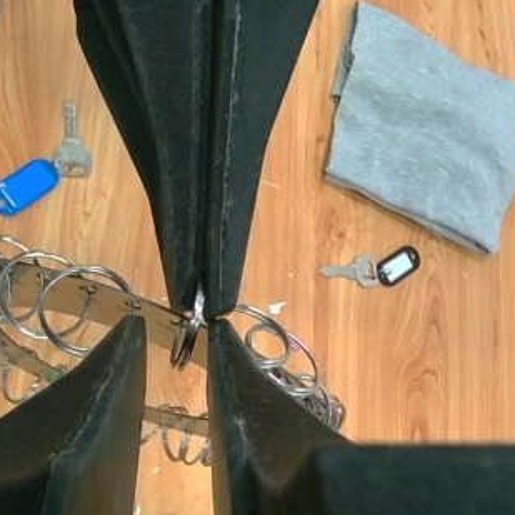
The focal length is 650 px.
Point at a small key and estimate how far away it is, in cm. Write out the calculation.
Position in the image: (72, 160)
Edge pixels: (72, 102), (72, 175)
Span in the image = 175 - 102 = 73 px
True span ≈ 5.1 cm
Depth = focal length · true span / span in the image = 650 · 5.1 / 73 = 45.4 cm
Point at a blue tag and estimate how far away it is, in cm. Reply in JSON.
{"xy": [32, 182], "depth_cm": 40.7}
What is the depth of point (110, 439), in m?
0.093
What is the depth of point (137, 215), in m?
0.439
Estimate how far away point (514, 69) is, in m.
0.636
